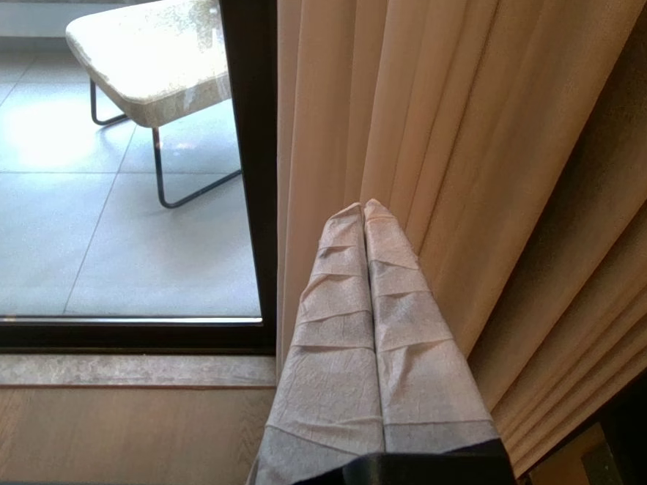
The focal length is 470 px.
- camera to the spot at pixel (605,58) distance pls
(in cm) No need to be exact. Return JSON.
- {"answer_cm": 36}
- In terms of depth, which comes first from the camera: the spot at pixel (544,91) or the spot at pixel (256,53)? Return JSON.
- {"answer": "spot at pixel (544,91)"}
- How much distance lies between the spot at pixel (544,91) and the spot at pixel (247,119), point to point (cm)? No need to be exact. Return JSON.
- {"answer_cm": 47}
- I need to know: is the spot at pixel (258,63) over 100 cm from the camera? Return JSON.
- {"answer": false}
